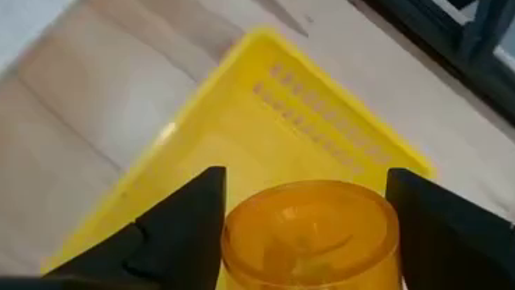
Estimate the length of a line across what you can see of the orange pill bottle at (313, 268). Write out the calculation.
Physical span: about 3.4 cm
Opposite edges: (225, 268), (399, 268)
Span in the image = 399 - 225 = 174 px
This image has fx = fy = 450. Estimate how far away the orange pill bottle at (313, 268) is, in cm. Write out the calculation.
Depth = focal length * physical span / span in the image = 450 * 3.4 / 174 = 8.8 cm
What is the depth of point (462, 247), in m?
0.071
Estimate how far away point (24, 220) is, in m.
0.219
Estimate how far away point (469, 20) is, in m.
0.290
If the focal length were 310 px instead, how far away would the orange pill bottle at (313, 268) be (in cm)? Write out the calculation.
Depth = focal length * physical span / span in the image = 310 * 3.4 / 174 = 6.1 cm
